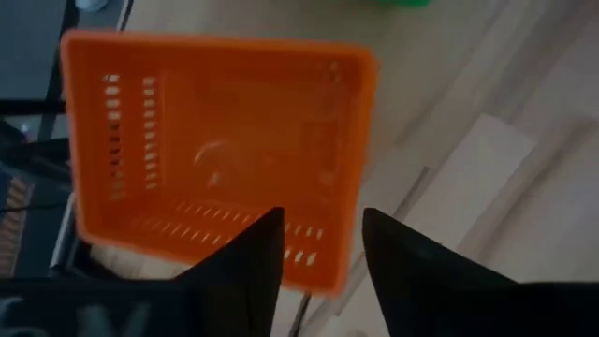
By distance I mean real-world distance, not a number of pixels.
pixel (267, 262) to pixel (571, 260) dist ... 25.0 cm
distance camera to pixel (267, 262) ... 7.2 cm
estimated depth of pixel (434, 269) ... 6.4 cm
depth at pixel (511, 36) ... 19.3 cm
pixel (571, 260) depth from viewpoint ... 21.5 cm
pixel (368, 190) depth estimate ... 23.4 cm
